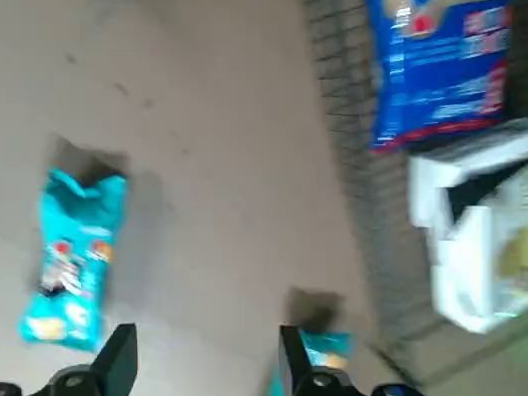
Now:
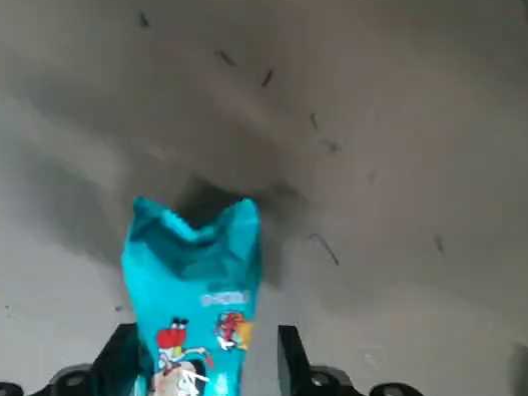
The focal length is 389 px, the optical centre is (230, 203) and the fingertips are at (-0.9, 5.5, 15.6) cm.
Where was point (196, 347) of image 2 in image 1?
[78, 256]
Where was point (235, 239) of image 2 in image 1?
[109, 199]
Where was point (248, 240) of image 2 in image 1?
[117, 201]
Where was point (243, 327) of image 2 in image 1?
[107, 249]
